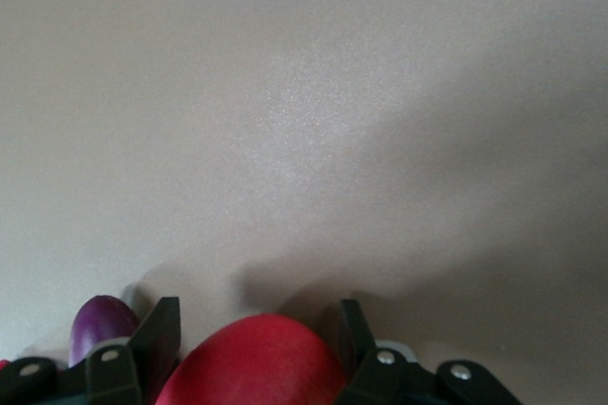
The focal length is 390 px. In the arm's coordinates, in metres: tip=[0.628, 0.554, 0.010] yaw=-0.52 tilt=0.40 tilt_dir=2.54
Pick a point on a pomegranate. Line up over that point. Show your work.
Pomegranate: at (248, 370)
Where the gripper would land: (261, 316)
Offset right in the picture ≈ 0.011 m (measured parallel to the ground, though from here the point appears left of the landing spot)
Offset up in the picture ≈ -0.003 m
Picture right, in the arm's axes = (cos(yaw), sin(yaw)) = (cos(-0.52), sin(-0.52)) = (0.868, -0.497)
Picture up, in the arm's axes = (-sin(yaw), cos(yaw)) = (0.497, 0.868)
Move = offset right × picture right + offset up × picture up = 0.011 × (0.868, -0.497) + (-0.003) × (0.497, 0.868) = (0.008, -0.008) m
Goal = tip + move = (0.628, 0.554) + (0.008, -0.008) = (0.636, 0.546) m
Length of the move = √(0.008² + (-0.008)²) = 0.011 m
Lined up before the move (within 0.02 m)? 0.011 < 0.02, so yes
